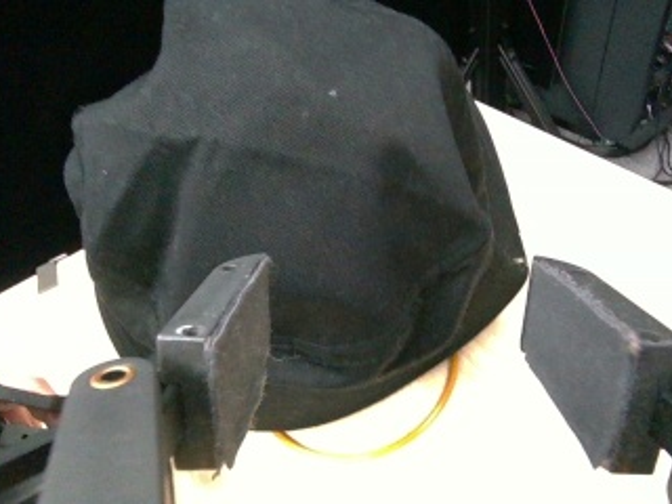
How much distance separates the camera from the hat at pixel column 297, row 179 (cm)? Reply in plain English. The picture puts the hat at pixel column 297, row 179 at a depth of 15.1 centimeters.
Say how far the point at column 538, row 154 is from the point at column 85, row 190. Use cm. Reply in plain English. Straight-line distance, the point at column 538, row 154 to the point at column 85, row 190: 41.4 centimeters.
depth of the point at column 229, row 208
Use cm. Reply in plain English. The depth of the point at column 229, row 208 is 15.3 centimeters.
The point at column 26, row 124 is it farther from camera than the point at column 358, row 194? Return a boolean. True
Now determine: the point at column 538, row 124 or the point at column 561, row 448, which is farther from the camera? Reply in plain English. Of the point at column 538, row 124 and the point at column 561, row 448, the one with the larger depth is the point at column 538, row 124.
How far is the point at column 85, row 190 from me, looking through this camera (cm)? Reply in plain English. From the lens, the point at column 85, row 190 is about 16.7 centimeters away.
How far away does the point at column 538, row 154 sit from the point where this was shot (cm)? Reply in plain English. The camera is separated from the point at column 538, row 154 by 44.9 centimeters.
